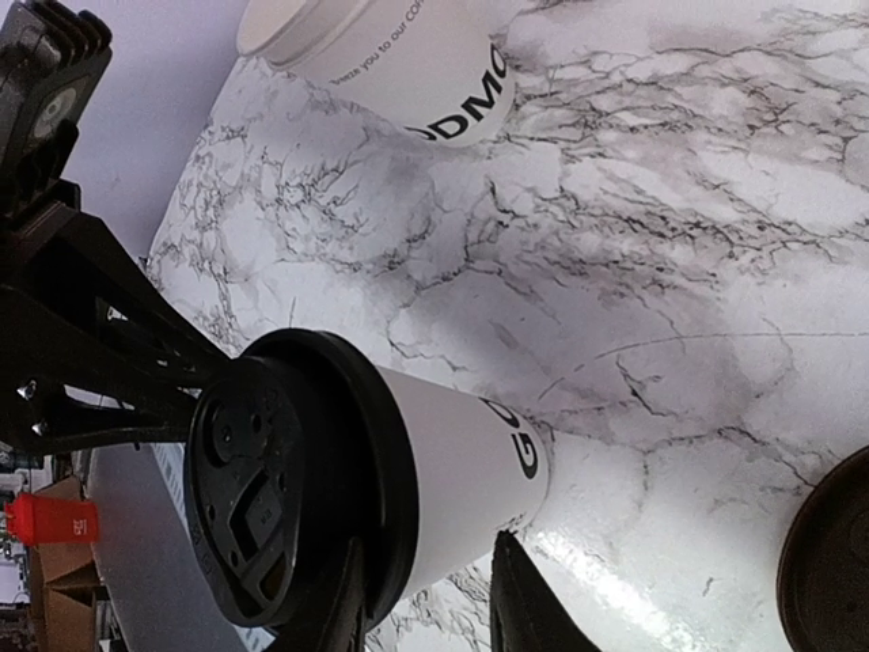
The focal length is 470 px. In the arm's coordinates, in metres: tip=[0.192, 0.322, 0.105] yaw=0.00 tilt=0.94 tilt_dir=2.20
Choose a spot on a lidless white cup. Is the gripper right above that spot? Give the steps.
Lidless white cup: pixel (412, 60)
Going straight down, the gripper lands at: (428, 559)
Error right in the image ≈ -0.028 m
Error up in the image ≈ 0.177 m
Image right, in the arm's axes = (cos(yaw), sin(yaw)) = (cos(0.00), sin(0.00)) = (1.000, 0.000)
Image up, in the arm's axes = (-sin(yaw), cos(yaw)) = (0.000, 1.000)
Move = error right * image right + error up * image up = -0.028 * (1.000, 0.000) + 0.177 * (0.000, 1.000) = (-0.028, 0.177) m
Goal = tip + move = (0.192, 0.322) + (-0.028, 0.177) = (0.164, 0.499) m
Distance to move = sqrt((-0.028)^2 + 0.177^2) = 0.179 m
Lined up (within 0.02 m)? 0.179 >= 0.02, so no
